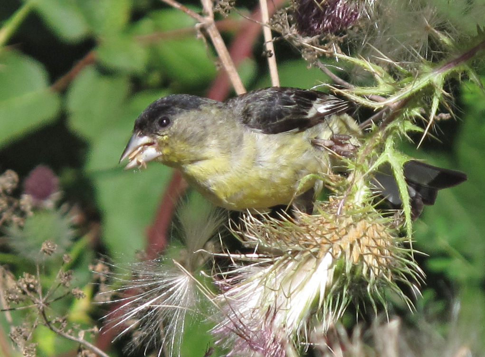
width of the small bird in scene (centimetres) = 3.8
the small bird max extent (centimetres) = 11.0
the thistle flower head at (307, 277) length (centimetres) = 5.5
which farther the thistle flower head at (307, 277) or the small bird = small bird
